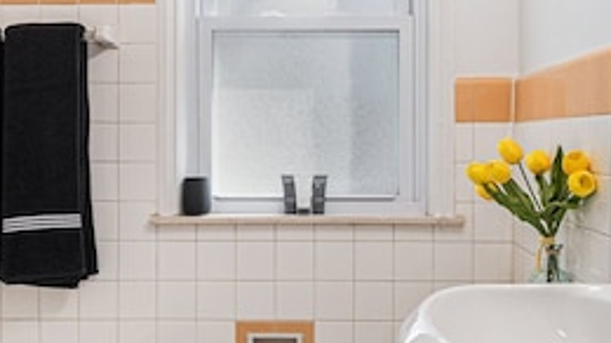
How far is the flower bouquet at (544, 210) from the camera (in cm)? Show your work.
Edge pixels: (473, 160), (562, 280)
Real size ≈ 32.6 cm
Apparent size = sqrt((562 - 473)^2 + (280 - 160)^2) = 149 px
Focal length ≈ 700 px
Distance = focal length * real size / apparent size = 700 * 32.6 / 149 = 153.2 cm
